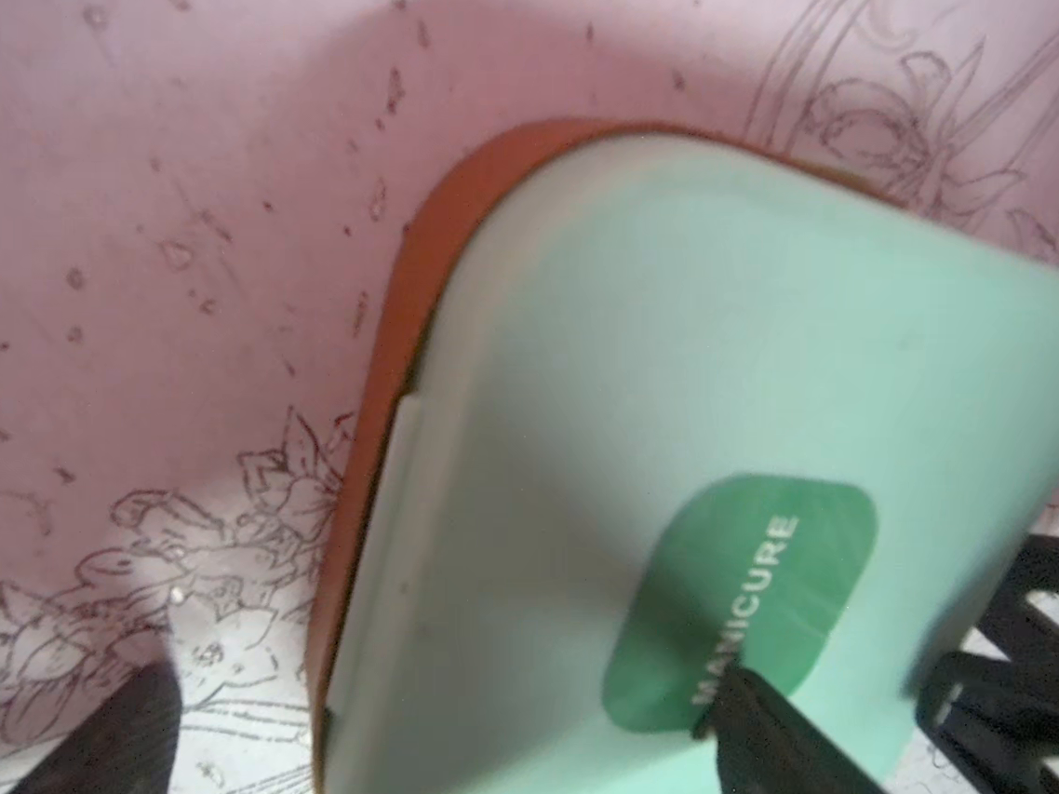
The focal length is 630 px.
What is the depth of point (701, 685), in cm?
9.1
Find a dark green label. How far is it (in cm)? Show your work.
Position in the image: (760, 557)
Edges: (682, 729), (796, 478)
Size in pixels = √((796 − 682)² + (729 − 478)²) = 276 px
Physical size ≈ 4.0 cm
Distance from the camera = focal length × physical size ÷ size in pixels = 630 × 4.0 ÷ 276 = 9.1 cm
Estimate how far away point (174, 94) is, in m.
0.070
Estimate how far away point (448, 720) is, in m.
0.078
